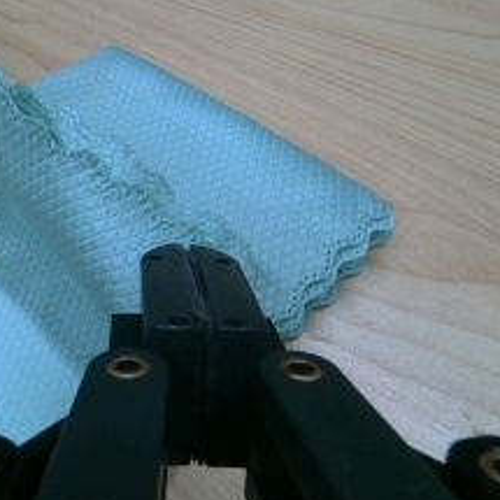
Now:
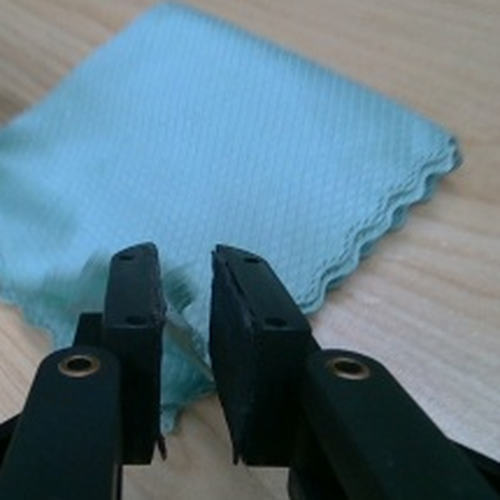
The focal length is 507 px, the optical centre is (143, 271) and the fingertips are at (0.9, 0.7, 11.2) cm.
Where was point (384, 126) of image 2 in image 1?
[331, 182]
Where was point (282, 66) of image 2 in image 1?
[224, 115]
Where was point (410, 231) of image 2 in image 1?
[341, 306]
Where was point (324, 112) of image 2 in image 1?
[273, 165]
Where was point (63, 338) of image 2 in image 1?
out of view
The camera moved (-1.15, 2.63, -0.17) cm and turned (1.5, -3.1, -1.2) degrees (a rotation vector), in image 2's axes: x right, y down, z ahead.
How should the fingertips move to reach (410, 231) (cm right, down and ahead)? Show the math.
Same point in image 1: (341, 306)
Lens distortion: small
With the camera's turn undone = (341, 306) rotated by (-1.5, 3.1, 1.2) degrees = (373, 325)
Parallax in y = 325 - 231 = 94 px
Pixels from centre = 325 - 271 = 54 px
Depth = (focal length * move down - pixels from centre * move ahead) / parallax = (507 * 2.63 - 54 * (-0.17)) / 94 = (1333.41 - (-9.18)) / 94 = 1342.59 / 94 = 14.3 cm
Right of the camera = (x - centre x) * depth / focal length = (410 - 143) * 14.3 / 507 = 7.5 cm
Down from the camera = (y - centre y) * depth / focal length = (231 - 271) * 14.3 / 507 = -1.1 cm
Offset = (right, down, depth) - fingertips = (7.5, -1.1, 14.3) - (0.9, 0.7, 11.2) = (6.6, -1.8, 3.1) cm
Between the fingers? no
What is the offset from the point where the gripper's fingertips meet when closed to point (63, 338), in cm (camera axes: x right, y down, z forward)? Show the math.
Same point in image 1: out of view, so can't triangulate
Depth: about 13.1 cm
Right of the camera = (x - centre x) * depth / focal length = (63 - 143) * 13.1 / 507 = -2.1 cm
Down from the camera = (y - centre y) * depth / focal length = (338 - 271) * 13.1 / 507 = 1.7 cm
Offset = (right, down, depth) - fingertips = (-2.1, 1.7, 13.1) - (0.9, 0.7, 11.2) = (-3.0, 1.0, 1.9) cm
Between the fingers? maybe
